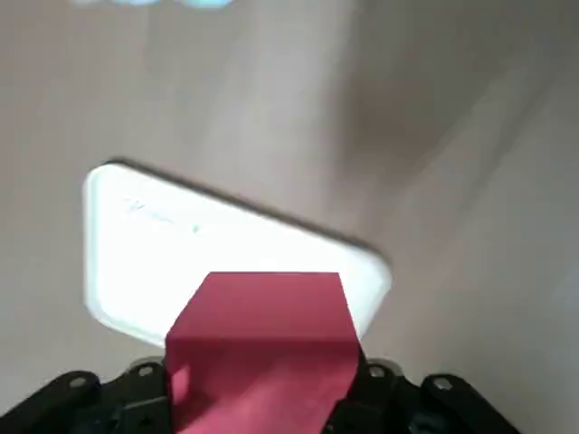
### Which has the larger distance to the camera, the red block at x=261, y=361 or the point at x=364, y=57?
the point at x=364, y=57

### Which has the larger distance to the camera, the point at x=257, y=261 or the point at x=157, y=23?
the point at x=257, y=261

### Which has the larger distance to the camera, the point at x=478, y=168 or the point at x=202, y=237?
the point at x=202, y=237

### In this image, is the point at x=94, y=103 over 50 centimetres away from the camera?
no

